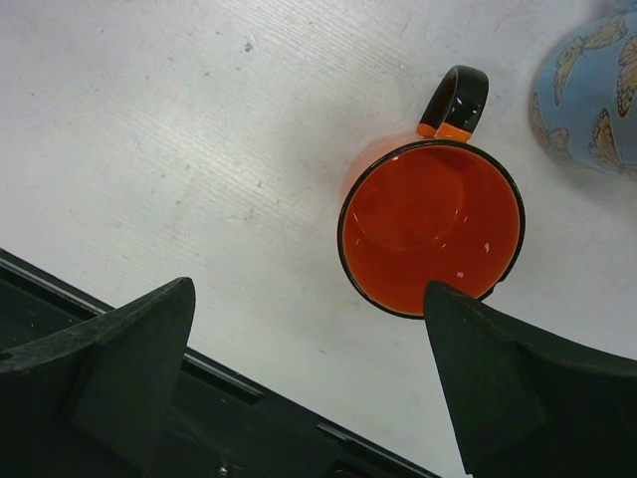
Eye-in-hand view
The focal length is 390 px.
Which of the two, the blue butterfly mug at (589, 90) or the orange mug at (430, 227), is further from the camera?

the orange mug

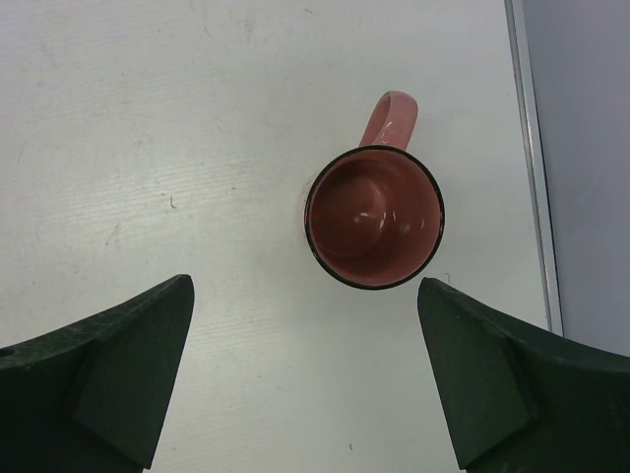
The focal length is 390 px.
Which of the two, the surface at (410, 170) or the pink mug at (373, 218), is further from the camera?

the pink mug at (373, 218)

